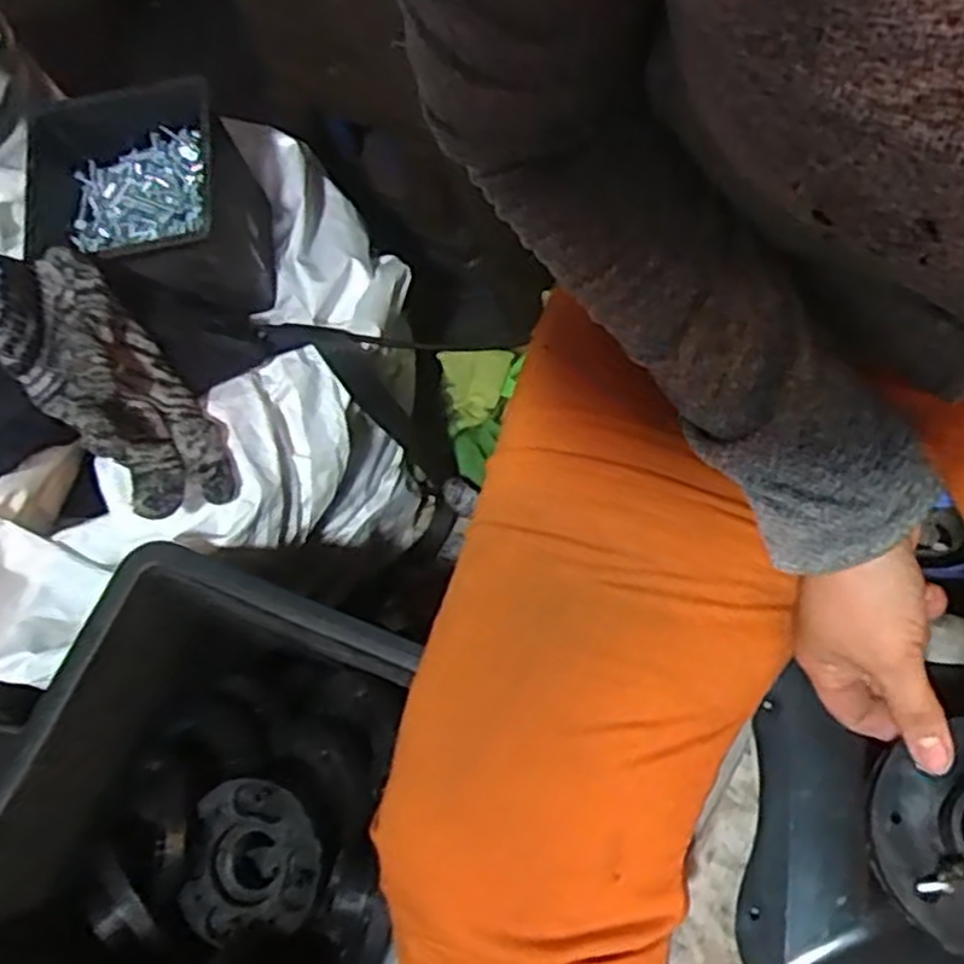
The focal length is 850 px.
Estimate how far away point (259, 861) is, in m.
0.502
